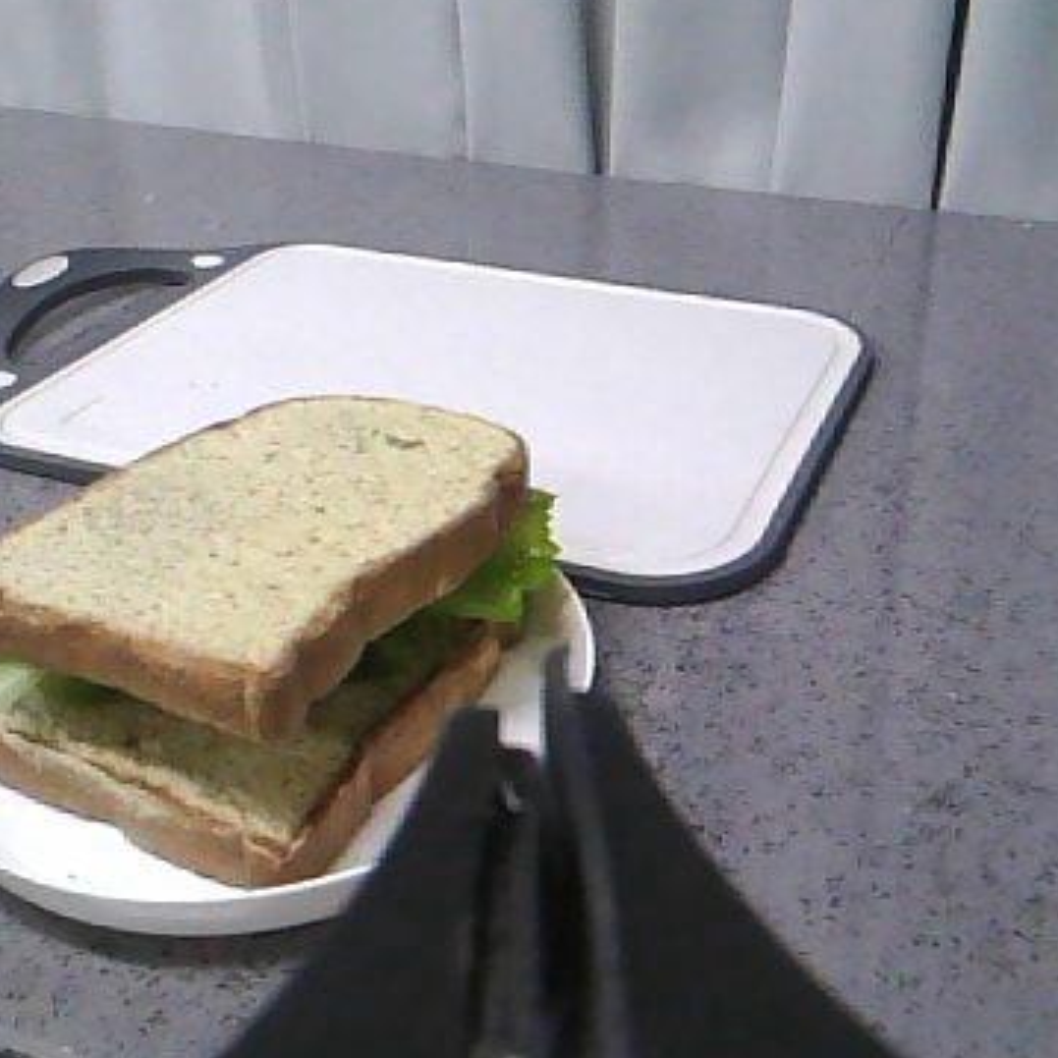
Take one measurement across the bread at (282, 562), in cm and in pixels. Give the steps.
True size ≈ 13.5 cm
Endpoints: (66, 671), (522, 443)
Size in the image = sqrt((522 - 66)^2 + (671 - 443)^2) = 510 px
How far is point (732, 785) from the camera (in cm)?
37.5
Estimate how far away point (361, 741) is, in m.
0.357
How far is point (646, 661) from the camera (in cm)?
42.5
